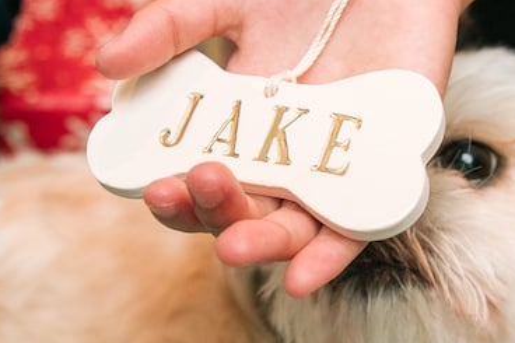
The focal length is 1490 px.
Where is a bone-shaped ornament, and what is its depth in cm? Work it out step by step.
Position in the image: (280, 140)
Endpoints: (95, 123), (431, 154)
Size in the image = √((431 − 95)² + (154 − 123)²) = 337 px
True size ≈ 11.3 cm
Depth = focal length × true size / size in the image = 1490 × 11.3 / 337 = 50.0 cm
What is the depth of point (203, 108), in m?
0.516
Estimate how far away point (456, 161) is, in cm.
56.3
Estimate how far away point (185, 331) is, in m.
0.639
